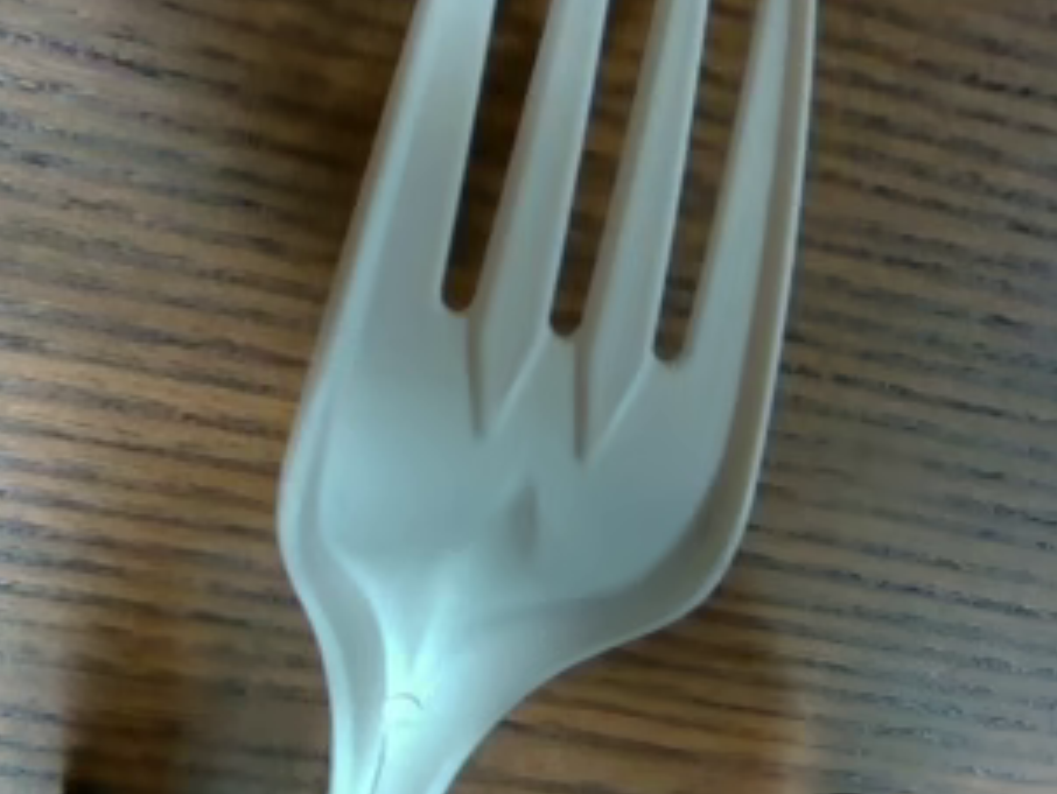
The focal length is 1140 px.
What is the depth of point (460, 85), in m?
0.07
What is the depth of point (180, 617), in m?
0.09
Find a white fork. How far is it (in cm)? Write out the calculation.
Location: (519, 473)
Edge pixels: (304, 407), (750, 496)
Size in pixels = √((750 − 304)² + (496 − 407)²) = 455 px
Physical size ≈ 3.5 cm
Distance from the camera = focal length × physical size ÷ size in pixels = 1140 × 3.5 ÷ 455 = 8.8 cm
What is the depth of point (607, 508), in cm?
8.8
